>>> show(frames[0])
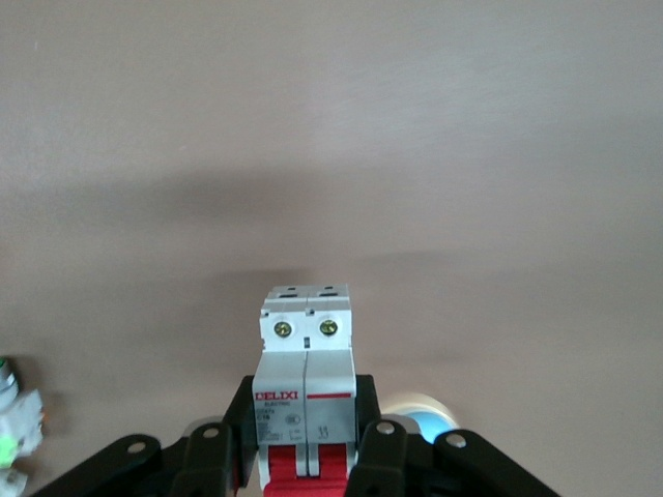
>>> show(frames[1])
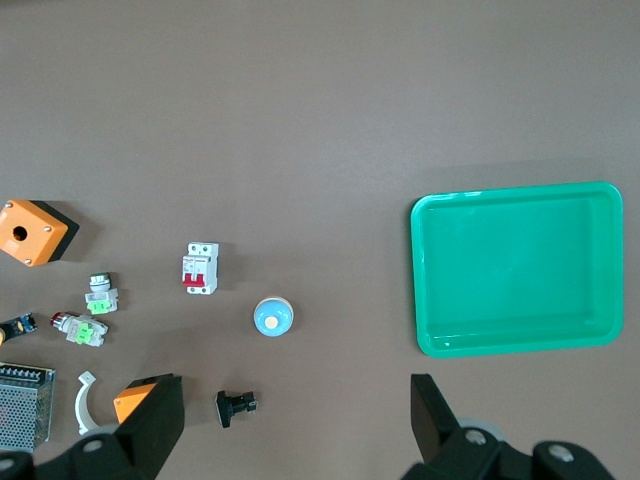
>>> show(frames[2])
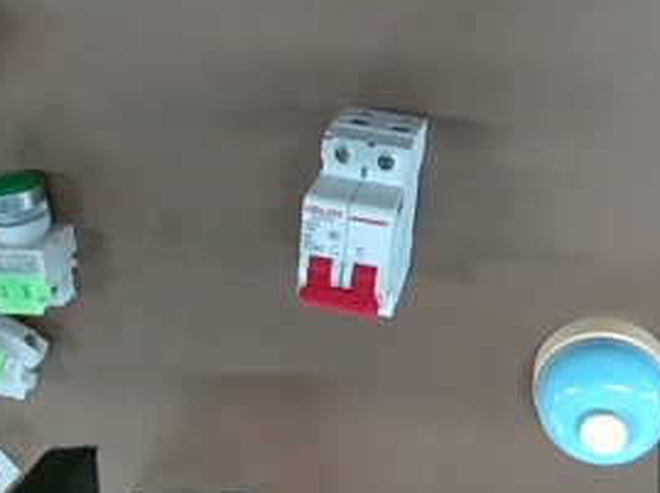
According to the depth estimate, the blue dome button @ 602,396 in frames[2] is 40.8 cm from the camera.
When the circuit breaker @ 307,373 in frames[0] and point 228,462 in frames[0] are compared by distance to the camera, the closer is point 228,462 in frames[0].
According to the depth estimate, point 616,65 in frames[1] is 60.6 cm from the camera.
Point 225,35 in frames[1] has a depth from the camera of 59.9 cm.
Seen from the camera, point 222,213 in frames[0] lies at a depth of 25.1 cm.
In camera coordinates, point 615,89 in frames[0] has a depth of 23.7 cm.
